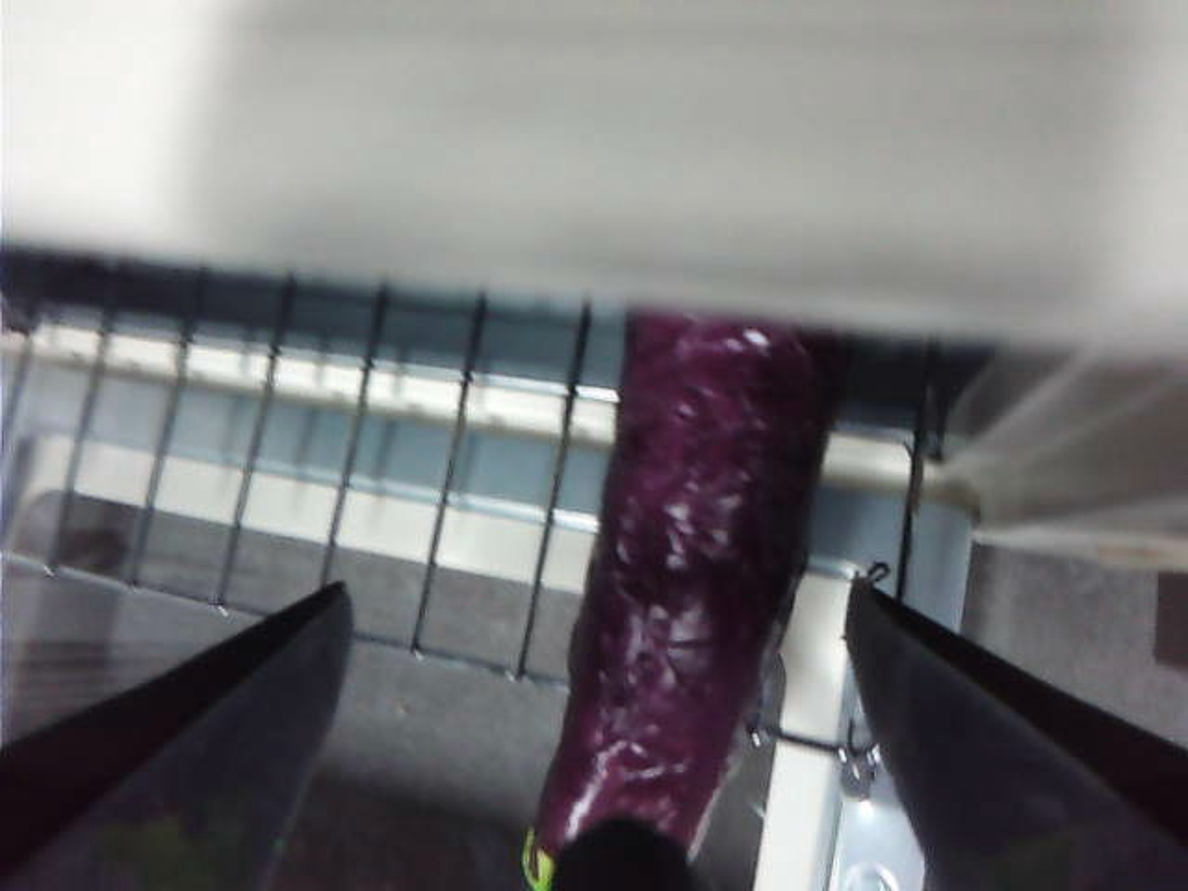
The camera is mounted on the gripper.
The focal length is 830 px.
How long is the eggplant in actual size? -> Probably 78 mm.
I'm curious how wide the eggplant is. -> Roughly 31 mm.
